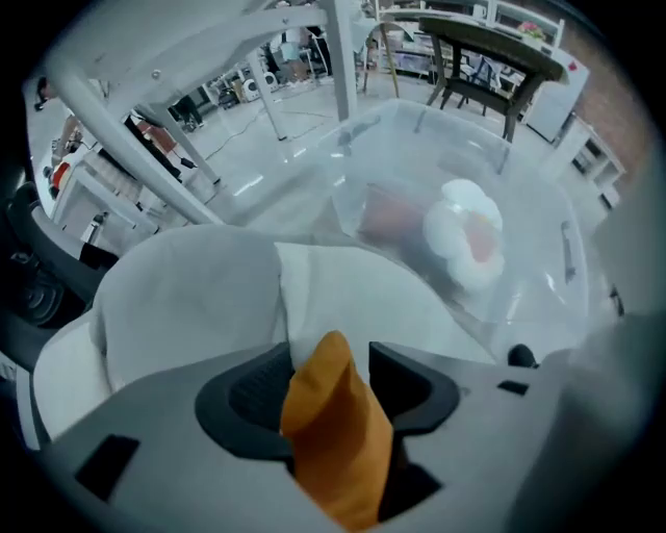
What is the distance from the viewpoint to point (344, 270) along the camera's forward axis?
185mm

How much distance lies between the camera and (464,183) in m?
0.313

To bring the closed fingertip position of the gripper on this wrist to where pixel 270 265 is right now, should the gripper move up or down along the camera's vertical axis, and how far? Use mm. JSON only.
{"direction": "up", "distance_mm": 54}

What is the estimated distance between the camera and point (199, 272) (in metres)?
0.130

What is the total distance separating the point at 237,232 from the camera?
17.2 centimetres

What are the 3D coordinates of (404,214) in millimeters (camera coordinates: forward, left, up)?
(420, -210, 149)

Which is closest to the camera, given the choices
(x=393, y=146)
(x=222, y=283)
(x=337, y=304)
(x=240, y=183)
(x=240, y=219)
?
(x=222, y=283)

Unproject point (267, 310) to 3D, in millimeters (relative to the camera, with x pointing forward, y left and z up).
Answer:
(156, 67, -47)

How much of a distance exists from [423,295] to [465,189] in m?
0.355

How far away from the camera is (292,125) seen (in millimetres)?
938

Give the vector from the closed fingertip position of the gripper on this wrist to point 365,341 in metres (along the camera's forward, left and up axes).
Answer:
(0.048, -0.029, -0.028)

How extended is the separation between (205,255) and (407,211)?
469 mm

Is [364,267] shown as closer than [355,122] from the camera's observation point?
Yes

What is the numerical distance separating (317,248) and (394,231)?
0.322 metres

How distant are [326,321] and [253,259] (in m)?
0.104

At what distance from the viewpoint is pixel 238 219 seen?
62.6 centimetres

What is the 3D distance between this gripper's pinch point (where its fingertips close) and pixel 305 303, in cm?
7.4

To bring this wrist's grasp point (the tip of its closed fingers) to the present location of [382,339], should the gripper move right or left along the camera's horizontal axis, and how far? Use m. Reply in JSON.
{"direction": "right", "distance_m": 0.048}

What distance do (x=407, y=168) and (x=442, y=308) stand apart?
57.0cm

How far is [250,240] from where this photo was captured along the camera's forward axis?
0.561 feet

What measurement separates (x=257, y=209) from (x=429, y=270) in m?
0.685

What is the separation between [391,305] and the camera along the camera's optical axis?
173 mm

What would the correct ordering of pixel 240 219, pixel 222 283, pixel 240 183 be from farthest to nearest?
pixel 240 183
pixel 240 219
pixel 222 283

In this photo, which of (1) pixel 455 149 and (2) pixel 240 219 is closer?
(1) pixel 455 149

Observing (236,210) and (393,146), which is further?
(236,210)

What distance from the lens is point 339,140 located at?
0.307 m

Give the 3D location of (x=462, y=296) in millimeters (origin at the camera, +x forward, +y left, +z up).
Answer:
(349, -354, -81)
